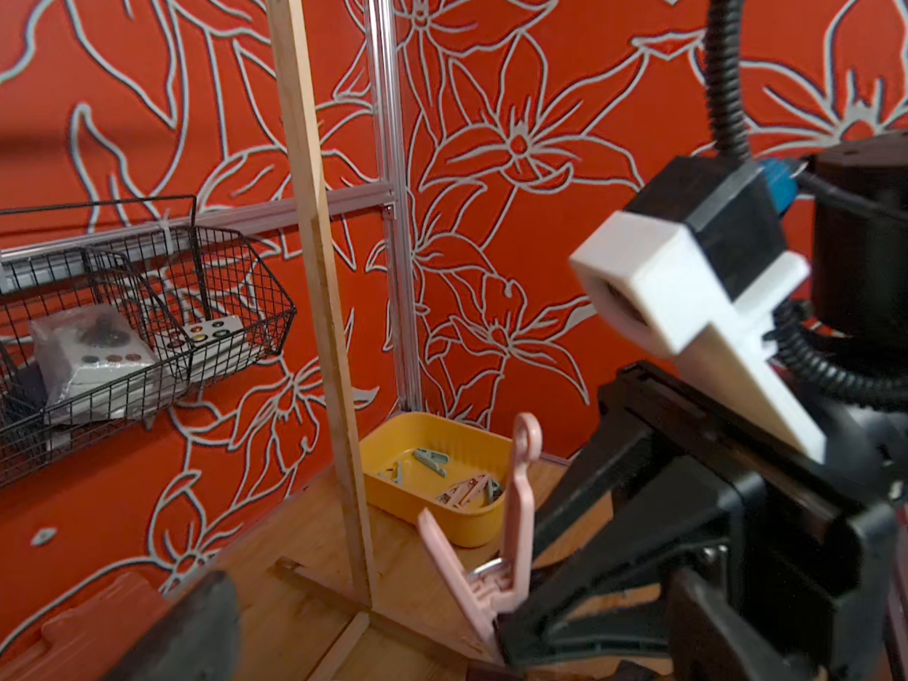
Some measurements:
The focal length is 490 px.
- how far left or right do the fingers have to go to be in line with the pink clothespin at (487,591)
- Right by 1.0 cm
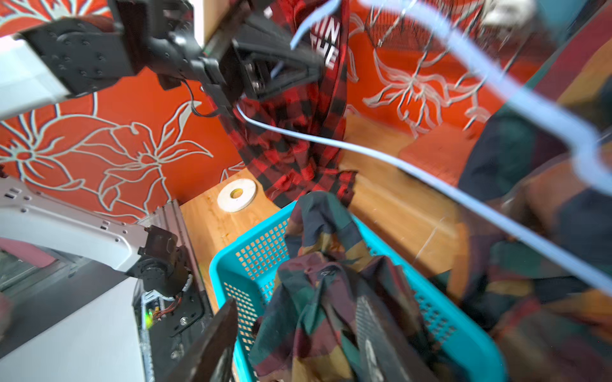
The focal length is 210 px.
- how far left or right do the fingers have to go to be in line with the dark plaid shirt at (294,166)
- Left by 1.7 cm
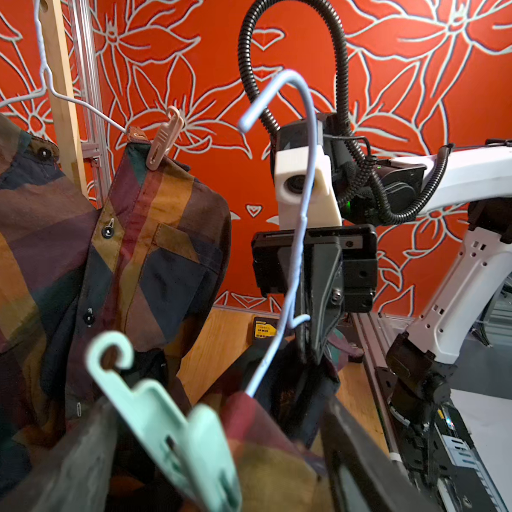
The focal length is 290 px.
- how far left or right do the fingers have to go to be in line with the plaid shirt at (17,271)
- Left by 20.0 cm
